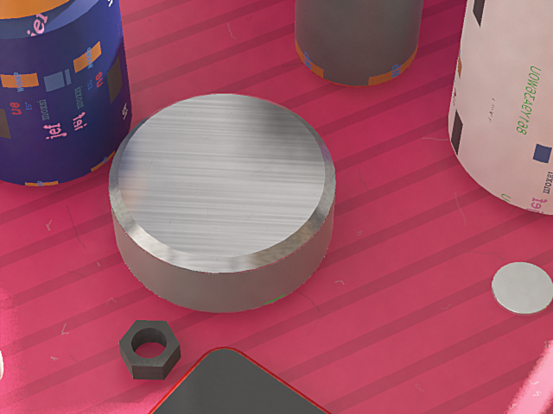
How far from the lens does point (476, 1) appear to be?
1.639 feet

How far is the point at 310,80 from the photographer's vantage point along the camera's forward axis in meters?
0.594

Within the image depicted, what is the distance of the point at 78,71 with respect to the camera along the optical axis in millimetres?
510

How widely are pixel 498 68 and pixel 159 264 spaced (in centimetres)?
14.1

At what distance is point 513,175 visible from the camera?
535 millimetres

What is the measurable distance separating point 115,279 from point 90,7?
0.106 m

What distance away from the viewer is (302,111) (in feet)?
1.916

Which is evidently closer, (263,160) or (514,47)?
(514,47)

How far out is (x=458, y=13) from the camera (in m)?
0.618

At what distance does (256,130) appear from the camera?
1.747 feet

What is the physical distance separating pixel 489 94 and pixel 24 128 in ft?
0.569

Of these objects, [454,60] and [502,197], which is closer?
[502,197]

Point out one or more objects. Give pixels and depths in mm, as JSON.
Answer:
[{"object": "can", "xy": [222, 202], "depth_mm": 512}, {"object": "coin", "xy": [522, 289], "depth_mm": 530}]

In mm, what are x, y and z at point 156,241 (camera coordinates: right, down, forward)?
(-43, 13, 502)

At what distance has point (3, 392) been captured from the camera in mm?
504

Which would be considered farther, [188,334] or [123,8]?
[123,8]

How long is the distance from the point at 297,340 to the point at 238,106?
3.68 inches

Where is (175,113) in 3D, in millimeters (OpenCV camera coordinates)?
(-39, -36, 537)
